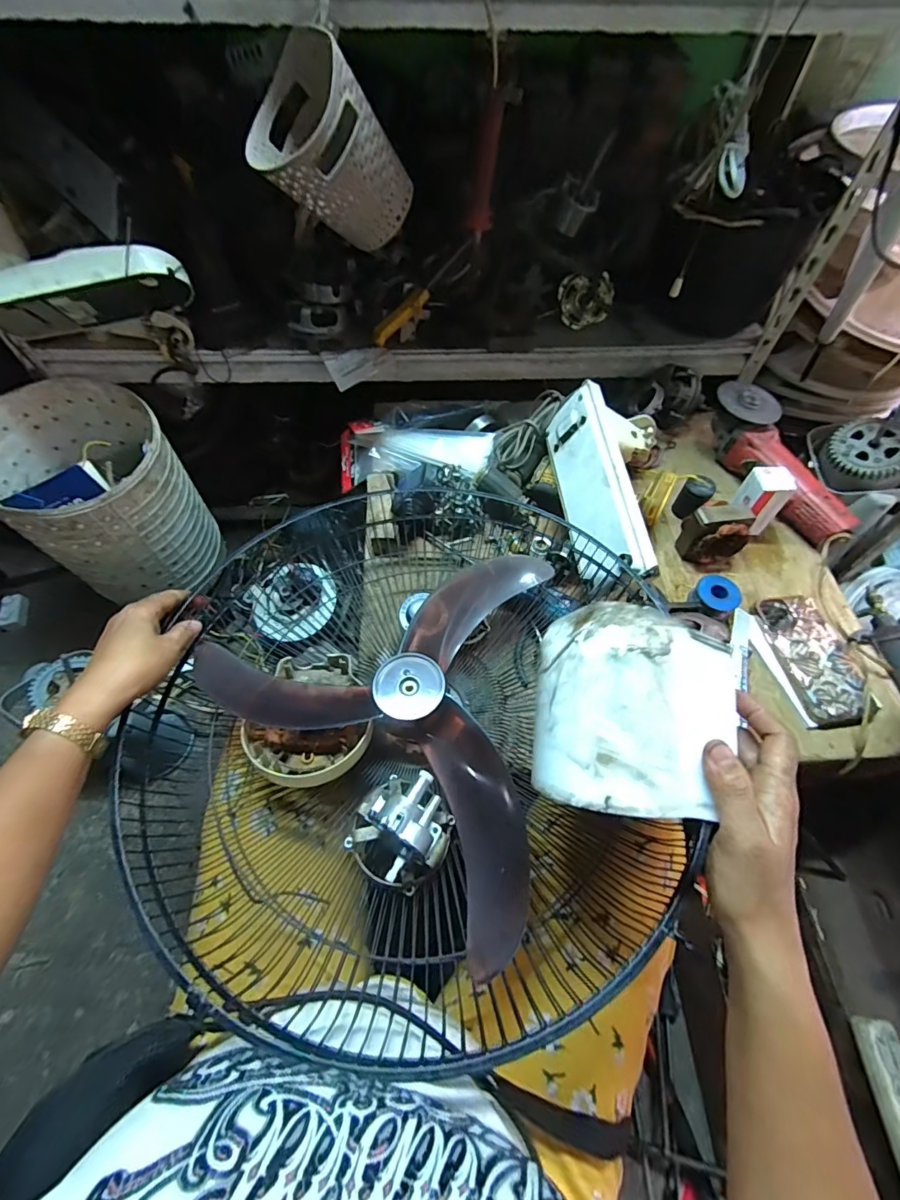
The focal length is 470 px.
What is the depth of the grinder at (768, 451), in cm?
70.4
